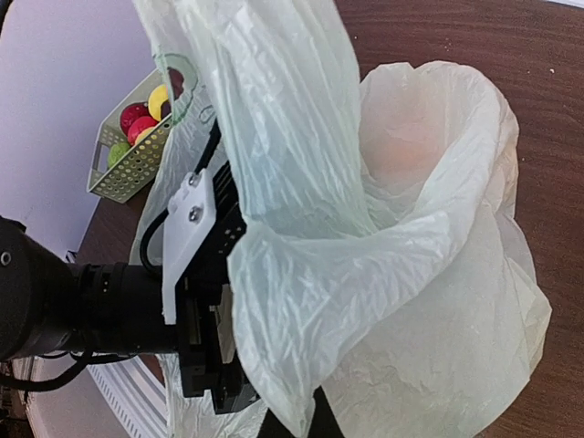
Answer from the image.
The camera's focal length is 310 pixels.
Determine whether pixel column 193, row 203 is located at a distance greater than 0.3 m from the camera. nope
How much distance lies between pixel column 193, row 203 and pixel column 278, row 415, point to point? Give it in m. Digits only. 0.098
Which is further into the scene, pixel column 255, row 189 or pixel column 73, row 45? pixel column 73, row 45
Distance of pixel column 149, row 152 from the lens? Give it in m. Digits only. 0.464
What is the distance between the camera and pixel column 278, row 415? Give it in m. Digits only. 0.064
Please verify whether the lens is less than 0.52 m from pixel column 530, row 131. yep
